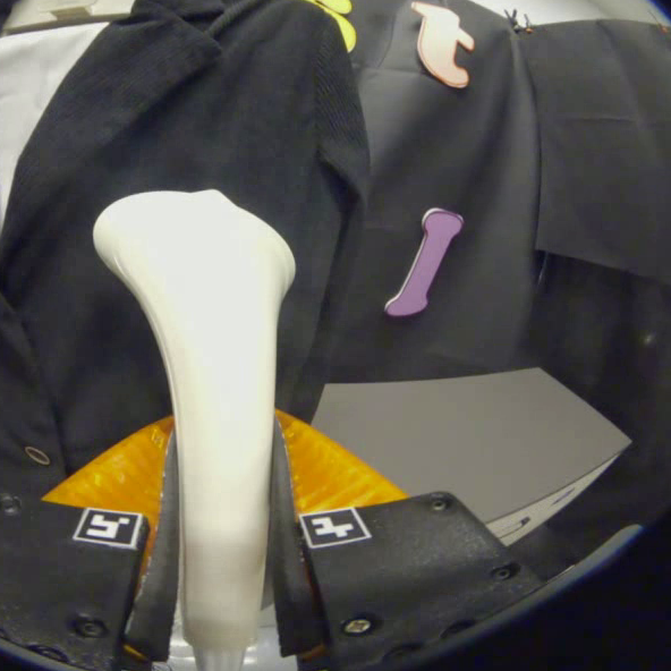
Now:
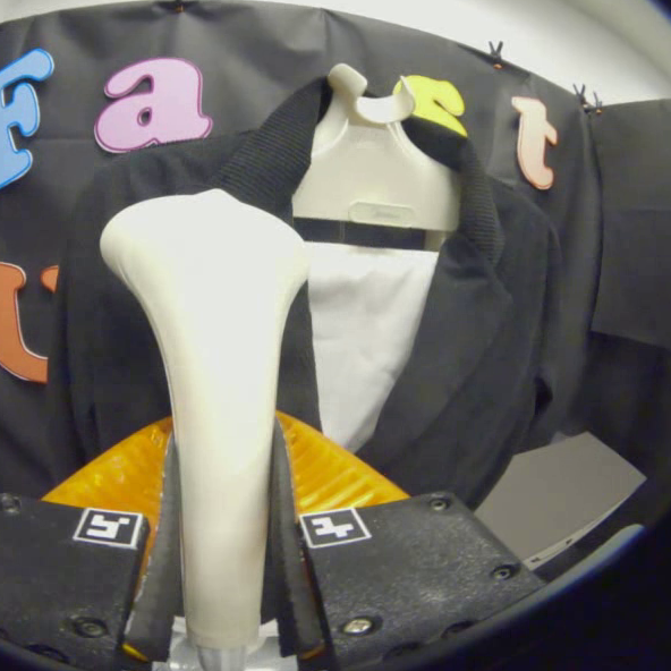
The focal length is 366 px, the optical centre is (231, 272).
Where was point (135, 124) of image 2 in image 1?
hidden
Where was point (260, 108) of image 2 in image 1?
hidden
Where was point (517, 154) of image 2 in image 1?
[418, 51]
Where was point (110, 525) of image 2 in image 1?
on the gripper
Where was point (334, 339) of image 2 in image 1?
out of view
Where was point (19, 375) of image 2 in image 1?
out of view
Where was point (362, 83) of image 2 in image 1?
out of view
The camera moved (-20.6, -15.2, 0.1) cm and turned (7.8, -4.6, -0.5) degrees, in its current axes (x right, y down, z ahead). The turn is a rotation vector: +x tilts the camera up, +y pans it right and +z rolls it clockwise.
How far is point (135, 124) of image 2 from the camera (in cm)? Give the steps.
In image 1: hidden, so can't triangulate
Estimated depth ≈ 61.4 cm
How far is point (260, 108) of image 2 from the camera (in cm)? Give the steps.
In image 1: hidden, so can't triangulate
Estimated depth ≈ 62.2 cm
